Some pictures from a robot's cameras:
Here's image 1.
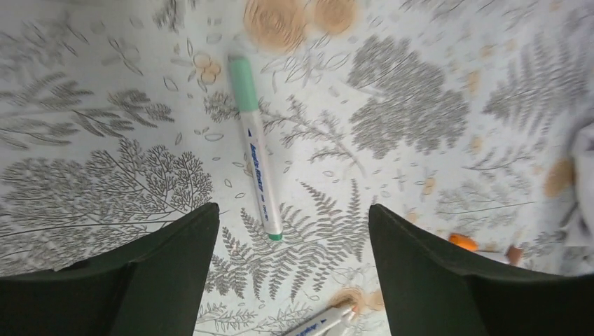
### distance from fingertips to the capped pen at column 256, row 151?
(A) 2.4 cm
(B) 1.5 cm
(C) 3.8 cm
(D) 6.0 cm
D

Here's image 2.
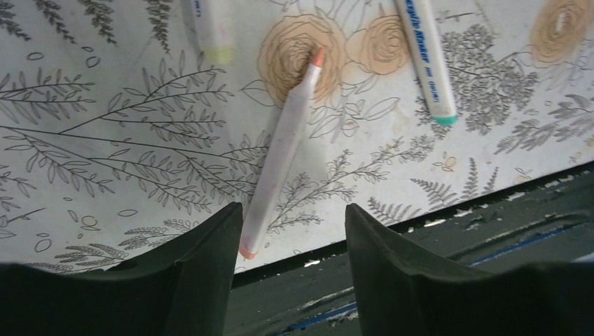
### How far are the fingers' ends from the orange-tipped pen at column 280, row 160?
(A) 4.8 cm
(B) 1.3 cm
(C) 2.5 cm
C

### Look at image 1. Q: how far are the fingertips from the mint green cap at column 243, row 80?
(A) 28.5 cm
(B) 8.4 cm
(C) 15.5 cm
B

